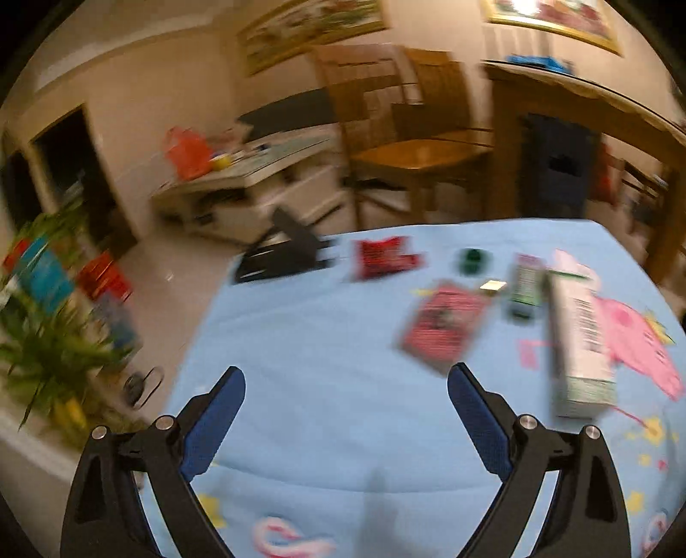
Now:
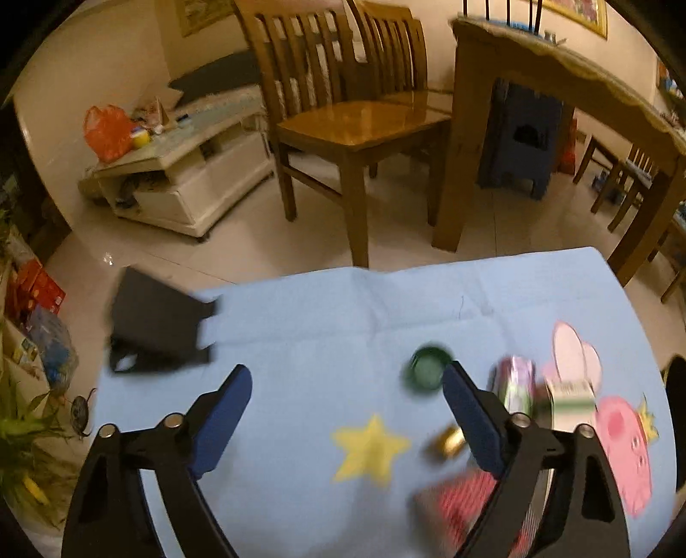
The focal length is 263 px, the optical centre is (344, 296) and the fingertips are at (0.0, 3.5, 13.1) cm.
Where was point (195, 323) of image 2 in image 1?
[314, 249]
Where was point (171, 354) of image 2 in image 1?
[305, 255]
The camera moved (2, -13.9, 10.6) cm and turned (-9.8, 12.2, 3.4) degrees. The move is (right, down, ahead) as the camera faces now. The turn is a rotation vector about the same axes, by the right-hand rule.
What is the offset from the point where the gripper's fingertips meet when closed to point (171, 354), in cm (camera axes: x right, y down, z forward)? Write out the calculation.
In image 1: (305, 255)
Lens distortion: too large to triangulate
Estimated depth ≈ 17.6 cm
Right of the camera ≈ -14.1 cm
Down from the camera ≈ 4.7 cm
Offset = (right, down, depth) − fingertips = (-14.1, 4.7, 17.6) − (0.0, 3.5, 13.1) = (-14.1, 1.2, 4.5) cm
If I closed now, would that point be between the fingertips? no
